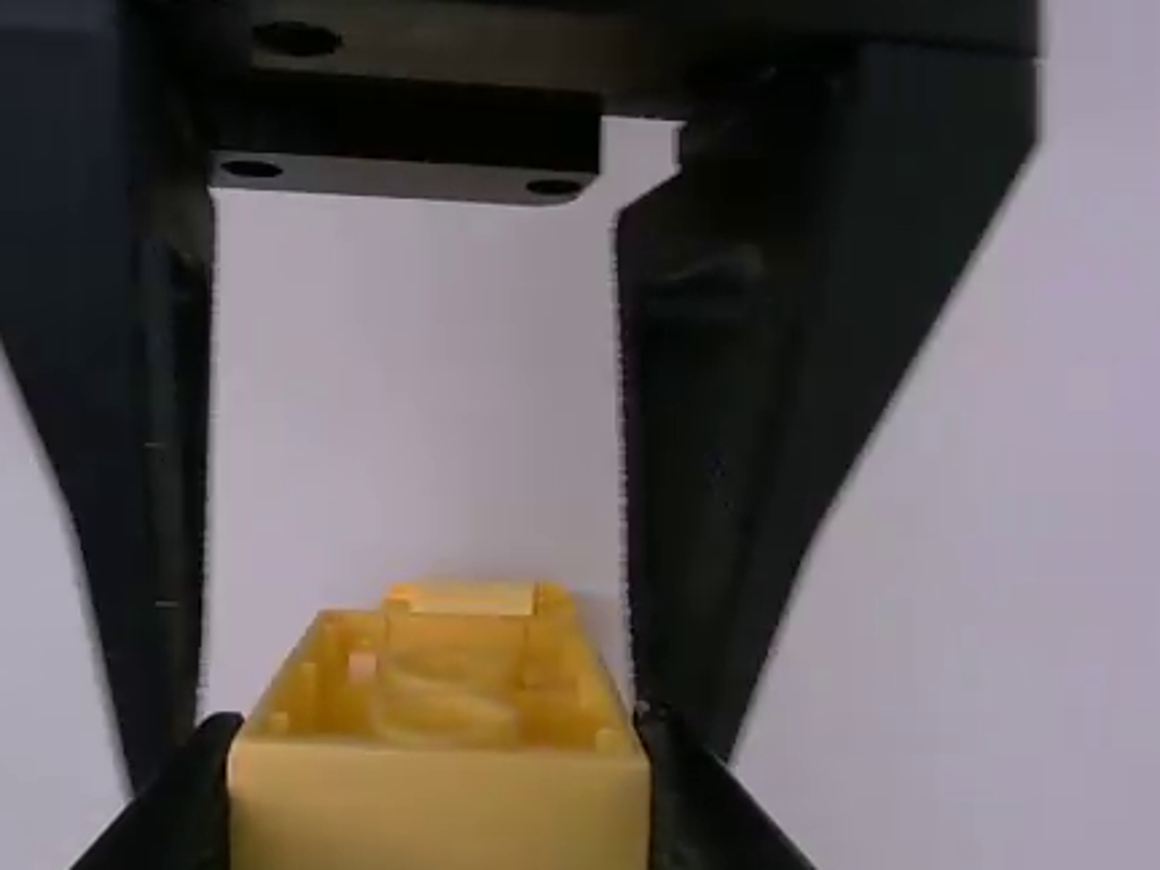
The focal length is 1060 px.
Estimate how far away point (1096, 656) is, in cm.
27.9
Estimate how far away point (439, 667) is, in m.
0.099
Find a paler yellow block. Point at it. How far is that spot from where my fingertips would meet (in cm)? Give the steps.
Where the fingertips would meet: pixel (435, 766), depth ≈ 9.5 cm
Paler yellow block: pixel (439, 771), depth ≈ 7.8 cm
Forward = object depth - fingertip depth = 7.8 - 9.5 = -1.7 cm
Right of the fingertips ≈ 0.0 cm
Down from the fingertips ≈ -0.6 cm
Distance = sqrt(forward^2 + right^2 + down^2) = sqrt((-1.7)^2 + 0.0^2 + (-0.6)^2) = 1.8 cm
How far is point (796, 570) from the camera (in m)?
0.101
